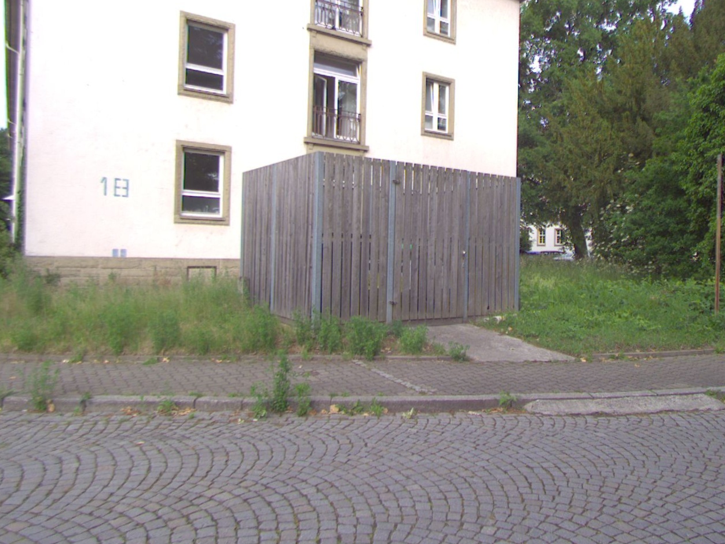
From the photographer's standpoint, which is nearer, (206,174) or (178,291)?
(178,291)

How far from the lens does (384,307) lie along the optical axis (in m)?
8.87

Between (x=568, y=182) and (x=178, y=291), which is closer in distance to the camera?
(x=178, y=291)

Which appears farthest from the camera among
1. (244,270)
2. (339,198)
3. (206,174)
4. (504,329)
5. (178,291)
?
(206,174)

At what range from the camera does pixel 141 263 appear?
16.2 m

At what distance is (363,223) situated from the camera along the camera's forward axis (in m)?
8.53

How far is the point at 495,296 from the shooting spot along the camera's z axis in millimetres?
10090

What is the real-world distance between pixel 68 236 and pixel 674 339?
1411cm

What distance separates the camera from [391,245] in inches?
350

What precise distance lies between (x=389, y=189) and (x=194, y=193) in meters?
9.71

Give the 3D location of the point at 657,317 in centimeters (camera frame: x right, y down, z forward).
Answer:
(498, 74, 933)

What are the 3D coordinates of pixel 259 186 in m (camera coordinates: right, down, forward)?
(-1.79, -1.46, 10.28)

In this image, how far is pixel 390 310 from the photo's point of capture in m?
8.92

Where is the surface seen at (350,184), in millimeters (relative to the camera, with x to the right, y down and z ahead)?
(-174, -1245, 8490)

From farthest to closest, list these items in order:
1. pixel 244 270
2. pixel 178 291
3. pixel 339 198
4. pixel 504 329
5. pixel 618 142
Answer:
1. pixel 618 142
2. pixel 244 270
3. pixel 178 291
4. pixel 504 329
5. pixel 339 198

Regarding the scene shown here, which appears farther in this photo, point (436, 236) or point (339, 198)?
point (436, 236)

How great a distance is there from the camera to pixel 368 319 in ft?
28.6

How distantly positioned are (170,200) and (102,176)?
1.77 metres

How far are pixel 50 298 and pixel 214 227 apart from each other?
7.40 metres

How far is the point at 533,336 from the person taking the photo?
8.53 m

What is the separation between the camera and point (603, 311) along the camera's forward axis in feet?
30.3

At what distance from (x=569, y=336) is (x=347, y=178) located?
394 centimetres

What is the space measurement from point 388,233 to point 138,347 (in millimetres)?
3750
